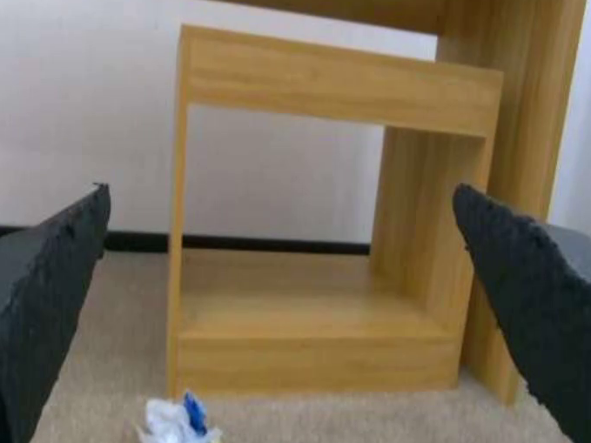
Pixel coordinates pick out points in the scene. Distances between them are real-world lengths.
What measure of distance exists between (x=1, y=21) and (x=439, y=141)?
3.820ft

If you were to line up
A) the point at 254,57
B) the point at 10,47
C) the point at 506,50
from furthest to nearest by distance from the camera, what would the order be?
the point at 10,47 > the point at 506,50 > the point at 254,57

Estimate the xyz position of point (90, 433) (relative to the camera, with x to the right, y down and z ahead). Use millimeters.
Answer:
(-315, 245, 628)

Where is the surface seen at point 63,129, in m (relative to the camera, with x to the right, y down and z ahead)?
(-0.685, -0.204, 1.173)

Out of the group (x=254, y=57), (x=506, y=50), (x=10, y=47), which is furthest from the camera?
(x=10, y=47)

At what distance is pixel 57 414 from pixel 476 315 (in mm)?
804

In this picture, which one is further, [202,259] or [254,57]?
[202,259]

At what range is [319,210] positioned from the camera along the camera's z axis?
142.1 centimetres

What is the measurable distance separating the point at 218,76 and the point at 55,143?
0.778m

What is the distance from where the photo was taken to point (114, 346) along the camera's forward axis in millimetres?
838

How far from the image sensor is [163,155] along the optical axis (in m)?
1.268

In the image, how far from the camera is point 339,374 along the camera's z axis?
81.1 cm

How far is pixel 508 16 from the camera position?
853 millimetres

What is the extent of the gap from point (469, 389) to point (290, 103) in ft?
1.850

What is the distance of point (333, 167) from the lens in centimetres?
141.0

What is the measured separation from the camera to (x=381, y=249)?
114.2 cm

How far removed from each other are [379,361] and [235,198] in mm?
668

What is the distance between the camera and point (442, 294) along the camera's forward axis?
0.893 meters

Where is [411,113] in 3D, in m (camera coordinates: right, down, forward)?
(0.199, -0.143, 0.764)

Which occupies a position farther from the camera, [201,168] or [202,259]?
[201,168]

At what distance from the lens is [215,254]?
1.063 metres

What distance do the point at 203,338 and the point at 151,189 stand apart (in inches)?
25.98

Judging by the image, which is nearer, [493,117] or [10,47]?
[493,117]
